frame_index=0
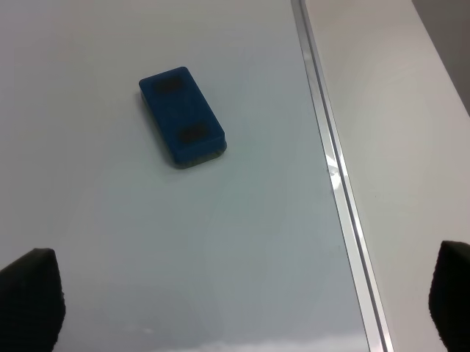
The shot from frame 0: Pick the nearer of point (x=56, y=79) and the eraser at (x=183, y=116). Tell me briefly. The eraser at (x=183, y=116), I think.
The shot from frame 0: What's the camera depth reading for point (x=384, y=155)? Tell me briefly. 0.456 meters or so.
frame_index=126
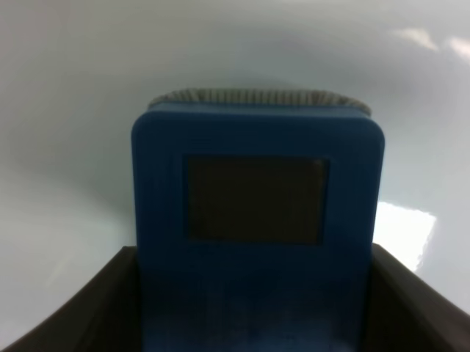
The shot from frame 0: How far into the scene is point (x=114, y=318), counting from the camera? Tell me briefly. Its depth is about 0.352 meters.
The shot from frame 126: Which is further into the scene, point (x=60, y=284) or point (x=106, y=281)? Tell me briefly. The farther one is point (x=60, y=284).
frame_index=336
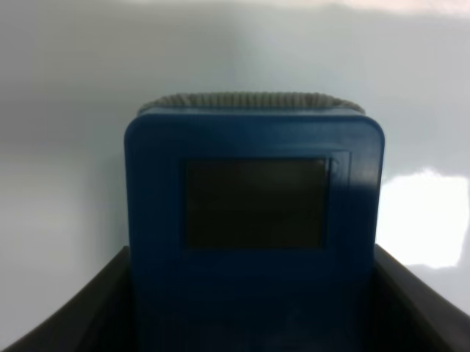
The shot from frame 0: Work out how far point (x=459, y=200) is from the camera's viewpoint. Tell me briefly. 0.426 meters.
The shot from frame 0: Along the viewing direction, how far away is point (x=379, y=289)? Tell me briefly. The depth is 0.373 meters.
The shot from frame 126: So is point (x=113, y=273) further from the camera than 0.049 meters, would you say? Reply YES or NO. YES
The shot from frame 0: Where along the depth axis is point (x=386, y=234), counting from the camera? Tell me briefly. Maybe 0.403 meters.
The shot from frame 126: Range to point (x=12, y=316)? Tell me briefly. Point (x=12, y=316) sits about 0.169 meters away.
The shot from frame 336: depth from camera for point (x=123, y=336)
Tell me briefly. Depth: 0.104 meters.
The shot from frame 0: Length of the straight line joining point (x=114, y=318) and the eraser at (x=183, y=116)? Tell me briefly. ~0.193 meters
